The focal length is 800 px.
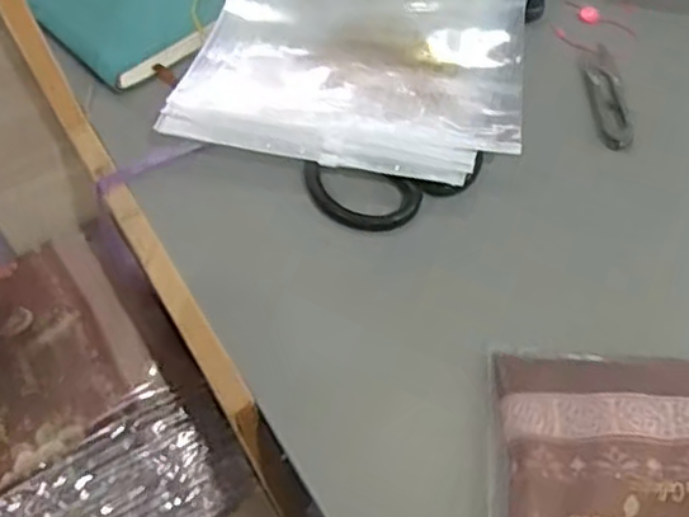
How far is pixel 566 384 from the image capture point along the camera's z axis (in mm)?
422

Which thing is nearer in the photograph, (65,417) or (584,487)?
(584,487)

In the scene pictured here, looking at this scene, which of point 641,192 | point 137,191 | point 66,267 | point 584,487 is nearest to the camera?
point 584,487

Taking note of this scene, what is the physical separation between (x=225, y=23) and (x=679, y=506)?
17.64 inches

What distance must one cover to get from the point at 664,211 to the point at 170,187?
328 mm

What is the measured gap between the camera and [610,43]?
0.581 meters

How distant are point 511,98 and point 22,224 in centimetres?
42.9

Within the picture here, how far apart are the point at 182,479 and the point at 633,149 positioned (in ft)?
1.616

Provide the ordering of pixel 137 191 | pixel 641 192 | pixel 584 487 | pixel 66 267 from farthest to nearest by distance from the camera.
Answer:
1. pixel 66 267
2. pixel 137 191
3. pixel 641 192
4. pixel 584 487

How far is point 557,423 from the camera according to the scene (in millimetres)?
409

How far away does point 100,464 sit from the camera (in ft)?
2.190

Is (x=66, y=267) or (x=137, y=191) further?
(x=66, y=267)

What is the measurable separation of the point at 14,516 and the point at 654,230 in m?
0.519

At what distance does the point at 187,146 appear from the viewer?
563mm

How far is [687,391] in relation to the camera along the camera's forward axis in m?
0.407

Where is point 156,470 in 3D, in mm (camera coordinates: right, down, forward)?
(-160, 181, 717)

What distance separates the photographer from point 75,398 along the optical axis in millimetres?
645

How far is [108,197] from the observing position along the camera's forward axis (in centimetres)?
56.0

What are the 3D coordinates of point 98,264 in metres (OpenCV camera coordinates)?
(-0.211, 0.005, 0.717)

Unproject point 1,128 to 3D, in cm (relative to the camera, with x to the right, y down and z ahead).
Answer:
(-26.0, -10.0, 63.5)

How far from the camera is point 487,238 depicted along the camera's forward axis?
1.634 ft

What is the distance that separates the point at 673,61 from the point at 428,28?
182mm
